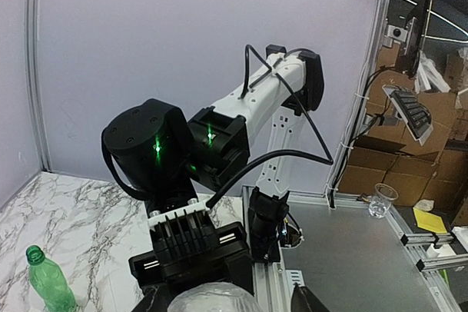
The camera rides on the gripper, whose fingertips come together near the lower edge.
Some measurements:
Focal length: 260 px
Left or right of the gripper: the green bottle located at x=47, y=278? left
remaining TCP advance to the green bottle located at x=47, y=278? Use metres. about 0.154 m
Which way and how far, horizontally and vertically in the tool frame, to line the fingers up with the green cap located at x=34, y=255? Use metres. left: 0.296 m / down: 0.165 m
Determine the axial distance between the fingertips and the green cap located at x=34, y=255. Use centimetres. about 15.9 cm
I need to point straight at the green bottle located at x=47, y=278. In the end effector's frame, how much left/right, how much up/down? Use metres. left: 0.289 m / down: 0.210 m
